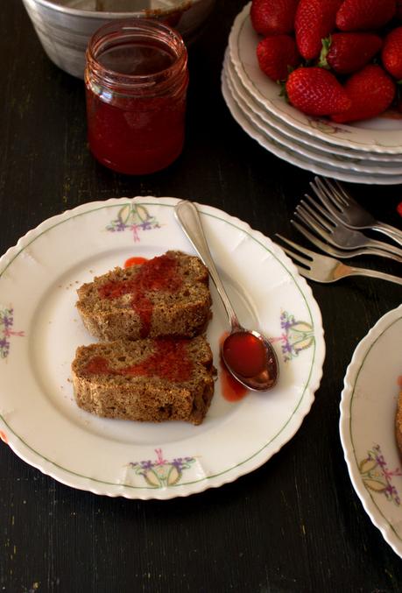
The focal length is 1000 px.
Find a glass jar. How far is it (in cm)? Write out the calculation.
Pixel: (136, 95)
Opposite edges: (136, 174), (137, 18)
Span in the image = sqrt((137 - 136)^2 + (174 - 18)^2) = 156 px
Actual span: about 10.2 cm
Distance = focal length * actual span / span in the image = 1000 * 10.2 / 156 = 65.4 cm
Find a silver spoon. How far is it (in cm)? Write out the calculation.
Pixel: (239, 340)
Opposite edges: (179, 201), (265, 389)
Span in the image = sqrt((265 - 179)^2 + (389 - 201)^2) = 207 px
Actual span: about 12.1 cm
Distance = focal length * actual span / span in the image = 1000 * 12.1 / 207 = 58.5 cm
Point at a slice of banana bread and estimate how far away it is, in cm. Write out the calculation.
Pixel: (145, 379)
Opposite edges: (74, 377), (212, 379)
Span in the image = sqrt((212 - 74)^2 + (379 - 377)^2) = 138 px
Actual span: about 7.8 cm
Distance = focal length * actual span / span in the image = 1000 * 7.8 / 138 = 56.5 cm
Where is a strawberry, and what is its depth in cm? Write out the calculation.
Pixel: (367, 94)
Opposite edges: (343, 123), (385, 72)
Span in the image = sqrt((385 - 343)^2 + (123 - 72)^2) = 66 px
Actual span: about 4.4 cm
Distance = focal length * actual span / span in the image = 1000 * 4.4 / 66 = 66.7 cm
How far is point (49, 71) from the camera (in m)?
0.75
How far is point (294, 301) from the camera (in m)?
0.61
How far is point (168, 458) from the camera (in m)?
0.55
